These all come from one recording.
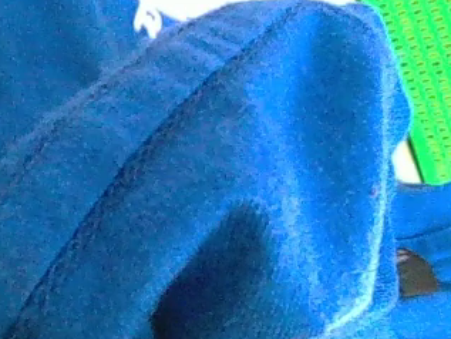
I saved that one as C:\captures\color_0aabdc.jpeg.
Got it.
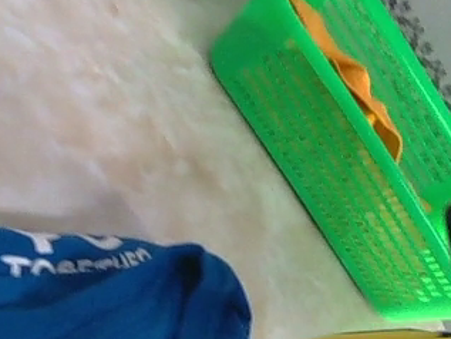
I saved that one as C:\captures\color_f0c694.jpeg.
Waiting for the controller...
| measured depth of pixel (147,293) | 26 centimeters |
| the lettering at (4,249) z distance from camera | 23 centimeters |
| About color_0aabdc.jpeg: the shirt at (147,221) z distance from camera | 6 centimeters |
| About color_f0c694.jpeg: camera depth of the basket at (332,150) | 45 centimeters |
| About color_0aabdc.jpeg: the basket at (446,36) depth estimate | 45 centimeters |
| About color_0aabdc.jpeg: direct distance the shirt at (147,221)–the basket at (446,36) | 45 centimeters |
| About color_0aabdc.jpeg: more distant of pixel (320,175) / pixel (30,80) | Pixel (30,80) |
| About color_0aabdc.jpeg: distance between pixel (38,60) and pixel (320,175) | 11 centimeters |
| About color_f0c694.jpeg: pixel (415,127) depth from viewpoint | 66 centimeters |
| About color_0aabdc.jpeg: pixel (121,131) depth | 6 centimeters |
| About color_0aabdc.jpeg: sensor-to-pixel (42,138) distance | 6 centimeters |
